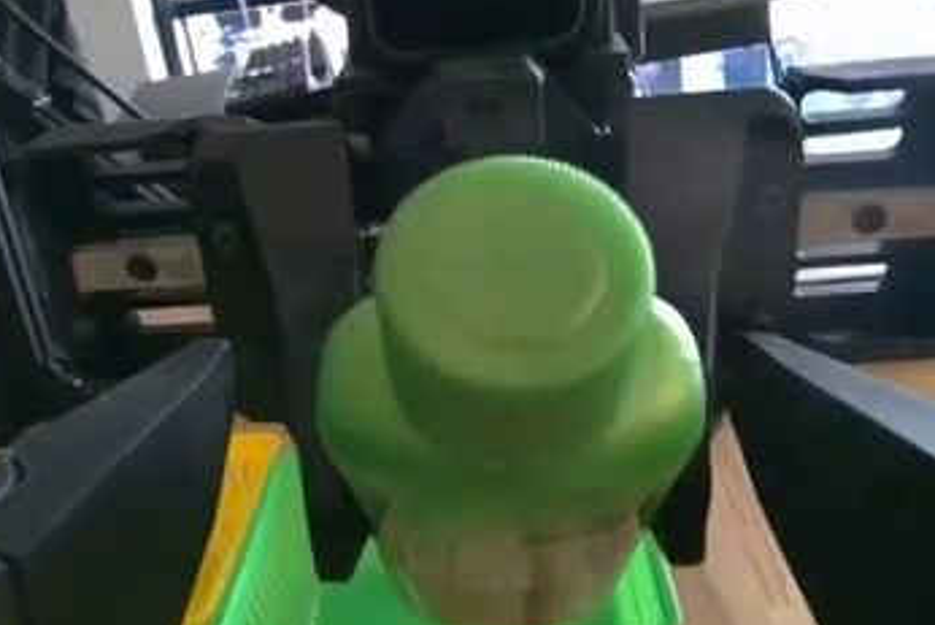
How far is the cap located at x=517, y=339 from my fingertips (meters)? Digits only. 0.044
